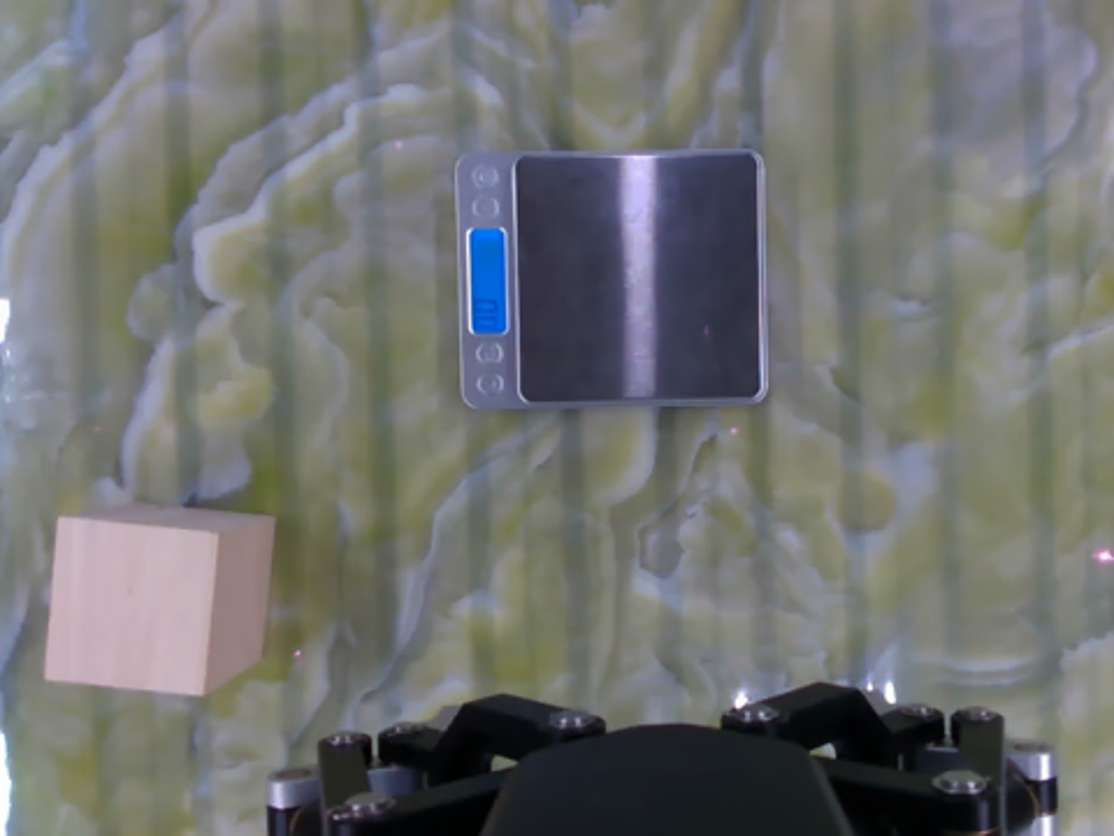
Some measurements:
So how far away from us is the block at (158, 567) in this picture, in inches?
15

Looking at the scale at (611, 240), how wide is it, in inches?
5

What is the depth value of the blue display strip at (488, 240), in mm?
433

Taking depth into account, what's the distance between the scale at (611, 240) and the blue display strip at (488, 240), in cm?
5

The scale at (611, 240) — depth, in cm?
43

